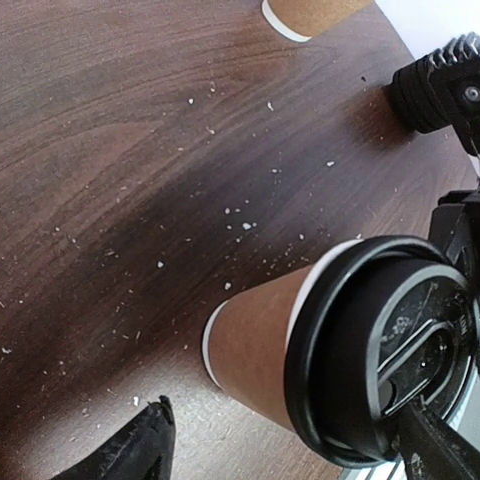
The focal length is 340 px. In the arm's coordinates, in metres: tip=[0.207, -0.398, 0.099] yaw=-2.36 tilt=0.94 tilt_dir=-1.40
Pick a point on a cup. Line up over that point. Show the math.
Cup: pixel (299, 20)
Where the gripper would land: (286, 421)
Gap right in the picture: about 0.059 m
Gap up in the picture: about 0.292 m
Picture right, in the arm's axes = (cos(yaw), sin(yaw)) = (cos(-2.36), sin(-2.36)) = (-0.710, -0.704)
Picture up, in the arm's axes = (-sin(yaw), cos(yaw)) = (0.704, -0.710)
Move = gap right * picture right + gap up * picture up = 0.059 * (-0.710, -0.704) + 0.292 * (0.704, -0.710) = (0.164, -0.249) m
Target = tip + move = (0.207, -0.398) + (0.164, -0.249) = (0.371, -0.647) m
Distance to move = sqrt(0.164^2 + (-0.249)^2) = 0.298 m
Lined up before the move (within 0.02 m)? 0.298 >= 0.02, so no
